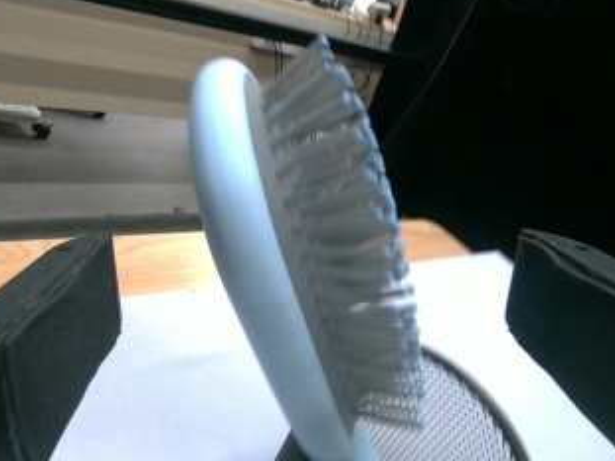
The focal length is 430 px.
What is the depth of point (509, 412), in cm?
31.4
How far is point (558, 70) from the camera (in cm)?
113.5
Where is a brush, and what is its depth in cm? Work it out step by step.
Pixel: (293, 194)
Edges: (222, 277), (399, 232)
Span in pixels = sqrt((399 - 222)^2 + (277 - 232)^2) = 183 px
Real span ≈ 4.0 cm
Distance from the camera = focal length * real span / span in pixels = 430 * 4.0 / 183 = 9.4 cm
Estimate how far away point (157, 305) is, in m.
0.304
